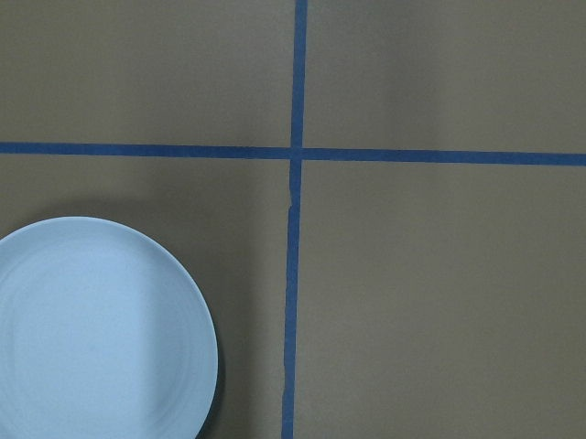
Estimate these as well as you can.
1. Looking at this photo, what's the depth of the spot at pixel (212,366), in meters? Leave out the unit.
0.343
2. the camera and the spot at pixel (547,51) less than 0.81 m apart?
Yes.
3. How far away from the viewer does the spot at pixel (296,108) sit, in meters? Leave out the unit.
0.359
